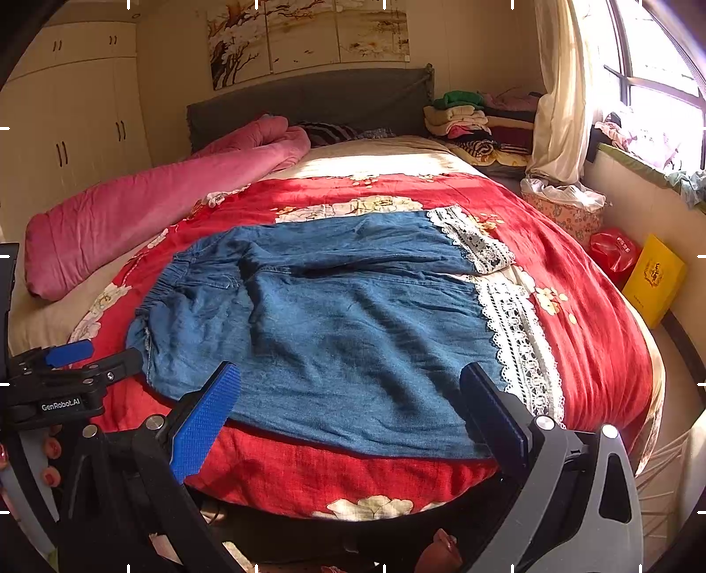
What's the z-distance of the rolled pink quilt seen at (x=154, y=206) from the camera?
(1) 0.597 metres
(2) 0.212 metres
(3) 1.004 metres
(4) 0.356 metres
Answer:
(1) 0.597 metres
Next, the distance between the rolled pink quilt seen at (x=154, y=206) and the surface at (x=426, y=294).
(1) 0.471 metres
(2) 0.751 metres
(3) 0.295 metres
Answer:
(2) 0.751 metres
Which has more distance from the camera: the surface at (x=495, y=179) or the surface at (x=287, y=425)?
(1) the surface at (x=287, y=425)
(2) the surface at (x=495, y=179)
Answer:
(2) the surface at (x=495, y=179)
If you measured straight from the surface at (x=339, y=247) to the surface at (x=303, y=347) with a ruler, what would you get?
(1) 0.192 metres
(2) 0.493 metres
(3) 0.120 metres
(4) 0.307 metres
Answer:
(1) 0.192 metres
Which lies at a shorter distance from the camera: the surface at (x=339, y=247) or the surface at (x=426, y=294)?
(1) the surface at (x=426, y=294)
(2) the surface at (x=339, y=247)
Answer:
(1) the surface at (x=426, y=294)
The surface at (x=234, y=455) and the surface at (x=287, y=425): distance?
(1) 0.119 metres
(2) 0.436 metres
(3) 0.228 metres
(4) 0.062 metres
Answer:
(4) 0.062 metres
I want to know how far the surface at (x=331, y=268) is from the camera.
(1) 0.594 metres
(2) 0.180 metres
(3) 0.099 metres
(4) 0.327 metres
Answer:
(4) 0.327 metres
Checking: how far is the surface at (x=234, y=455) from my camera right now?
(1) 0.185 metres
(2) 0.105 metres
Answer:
(1) 0.185 metres
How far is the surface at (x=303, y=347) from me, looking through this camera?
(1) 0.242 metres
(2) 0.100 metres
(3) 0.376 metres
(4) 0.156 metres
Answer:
(1) 0.242 metres
